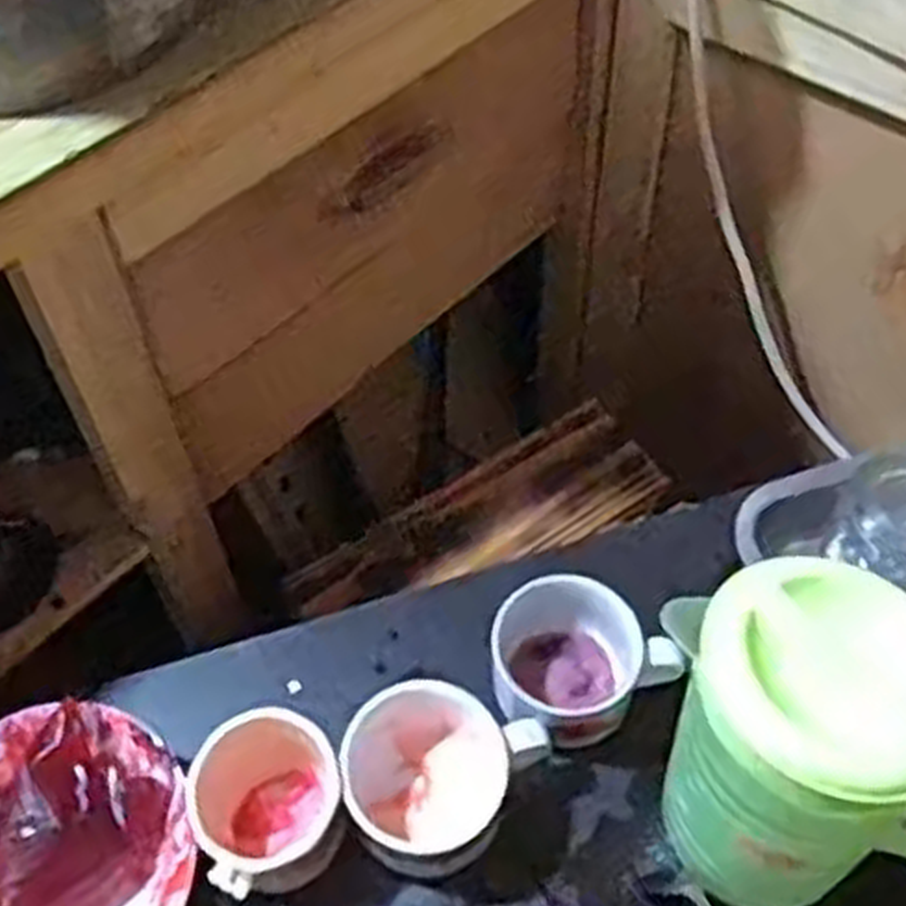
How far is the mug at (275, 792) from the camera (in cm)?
60.0
